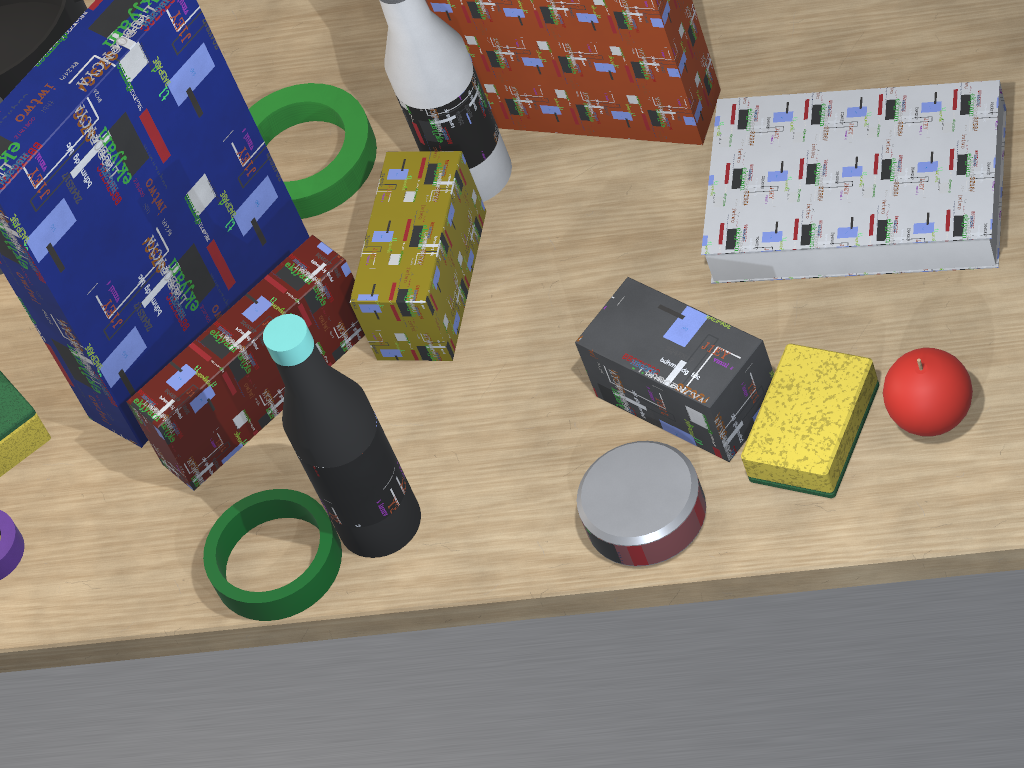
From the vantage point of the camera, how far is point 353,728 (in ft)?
11.514

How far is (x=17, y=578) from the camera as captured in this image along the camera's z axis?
8.937ft

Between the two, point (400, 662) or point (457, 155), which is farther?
point (400, 662)

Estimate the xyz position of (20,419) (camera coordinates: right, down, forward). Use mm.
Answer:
(-356, 26, 2756)

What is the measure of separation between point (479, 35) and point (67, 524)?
462 mm

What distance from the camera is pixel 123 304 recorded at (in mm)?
2678

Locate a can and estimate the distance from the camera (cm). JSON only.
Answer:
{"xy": [641, 503], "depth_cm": 258.6}

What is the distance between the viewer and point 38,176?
2.550 metres

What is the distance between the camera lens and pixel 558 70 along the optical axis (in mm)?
2769

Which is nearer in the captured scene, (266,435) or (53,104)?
(53,104)

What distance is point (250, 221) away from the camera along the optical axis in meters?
2.756

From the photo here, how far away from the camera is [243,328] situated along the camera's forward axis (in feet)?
8.845

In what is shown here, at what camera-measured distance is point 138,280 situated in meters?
2.681

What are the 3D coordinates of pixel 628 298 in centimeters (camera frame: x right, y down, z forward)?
(8.1, -5.9, 264.6)

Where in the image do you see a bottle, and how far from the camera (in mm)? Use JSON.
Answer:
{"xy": [341, 445], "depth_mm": 2549}

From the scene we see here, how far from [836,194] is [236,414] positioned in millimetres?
454

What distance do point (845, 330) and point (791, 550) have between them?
183 millimetres

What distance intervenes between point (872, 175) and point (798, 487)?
247 mm
